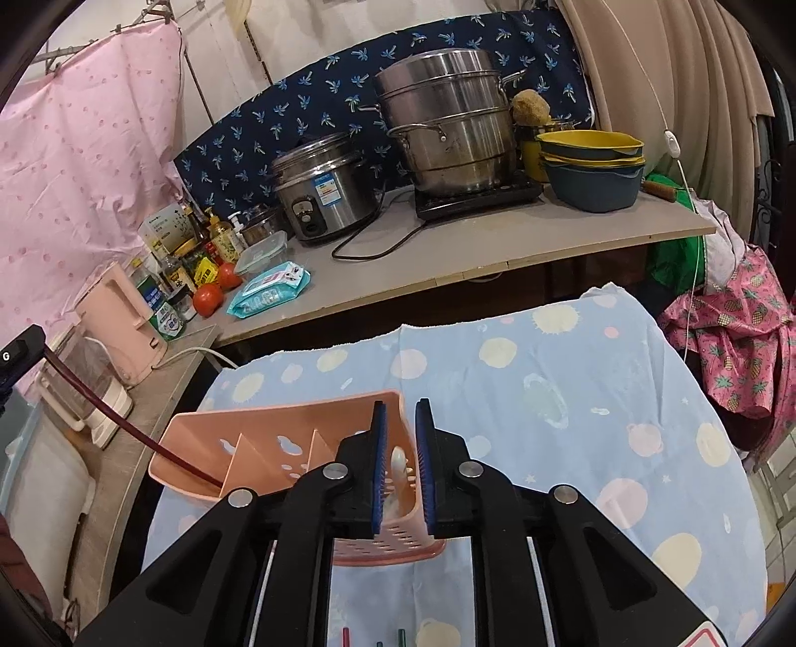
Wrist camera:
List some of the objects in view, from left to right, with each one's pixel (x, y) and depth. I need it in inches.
- red tomato: [207, 298]; 26.3 in
- red tomato: [227, 278]; 29.2 in
- pink plastic basket: [264, 450]; 7.9 in
- clear plastic container: [271, 252]; 26.2 in
- blue wet wipes pack: [281, 283]; 22.3 in
- silver rice cooker: [324, 187]; 26.1 in
- stainless steel steamer pot: [447, 110]; 18.5 in
- black induction cooker: [521, 189]; 22.1 in

